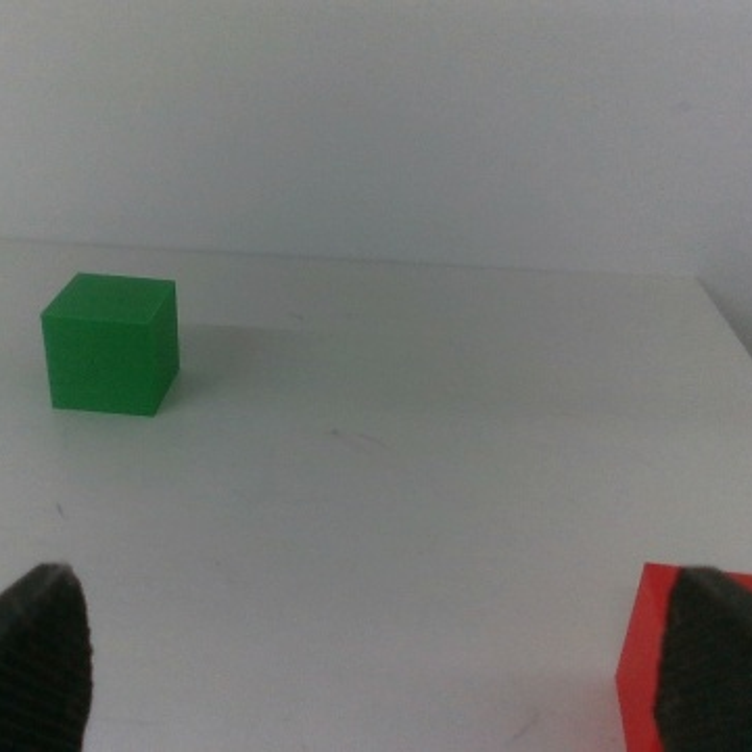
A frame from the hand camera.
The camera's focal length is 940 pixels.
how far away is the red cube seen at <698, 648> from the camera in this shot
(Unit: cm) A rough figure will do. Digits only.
11
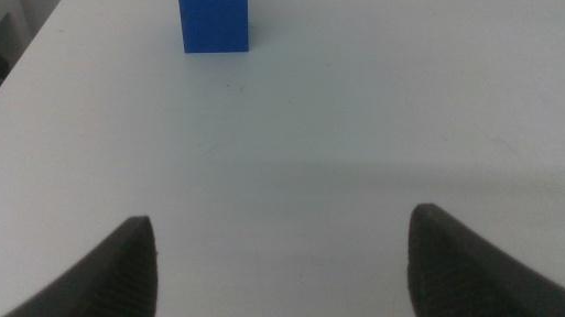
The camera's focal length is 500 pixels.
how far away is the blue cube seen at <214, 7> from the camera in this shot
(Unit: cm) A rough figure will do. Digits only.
37
